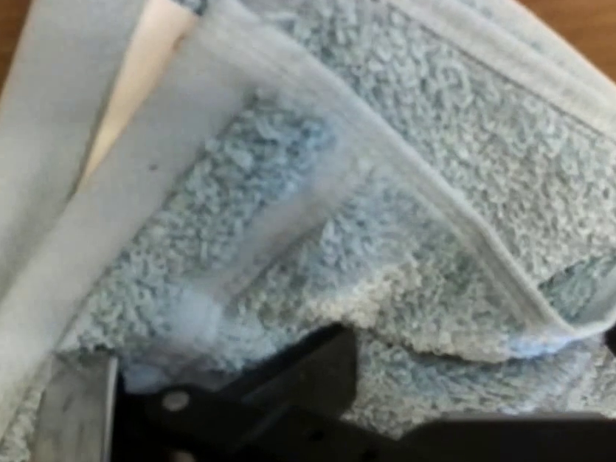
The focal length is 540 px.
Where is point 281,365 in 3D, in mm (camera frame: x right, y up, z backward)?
(-5, -28, -113)

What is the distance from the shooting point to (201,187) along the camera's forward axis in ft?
0.352

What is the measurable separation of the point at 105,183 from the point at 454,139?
70mm

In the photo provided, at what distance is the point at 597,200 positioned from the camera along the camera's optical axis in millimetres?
119

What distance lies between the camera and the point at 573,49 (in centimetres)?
10.9

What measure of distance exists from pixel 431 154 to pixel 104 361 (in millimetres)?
77

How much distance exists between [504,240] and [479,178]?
17 millimetres

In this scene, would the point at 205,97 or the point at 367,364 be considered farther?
the point at 367,364

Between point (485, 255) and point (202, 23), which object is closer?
point (202, 23)

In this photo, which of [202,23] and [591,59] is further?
[591,59]

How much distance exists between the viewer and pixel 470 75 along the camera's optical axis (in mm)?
109

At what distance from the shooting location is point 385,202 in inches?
4.52

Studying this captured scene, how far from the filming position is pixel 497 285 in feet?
0.404

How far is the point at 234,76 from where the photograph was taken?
0.334 ft

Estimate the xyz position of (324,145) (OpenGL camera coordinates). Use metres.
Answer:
(0.003, 0.017, -0.109)

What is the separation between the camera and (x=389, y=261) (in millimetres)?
122

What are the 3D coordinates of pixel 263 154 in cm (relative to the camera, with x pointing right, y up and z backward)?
(-0.8, 1.5, -10.6)

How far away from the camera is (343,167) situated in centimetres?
11.1

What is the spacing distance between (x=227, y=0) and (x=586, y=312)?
0.353 ft

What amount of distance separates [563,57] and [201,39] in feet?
0.241

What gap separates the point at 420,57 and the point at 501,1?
0.020 m
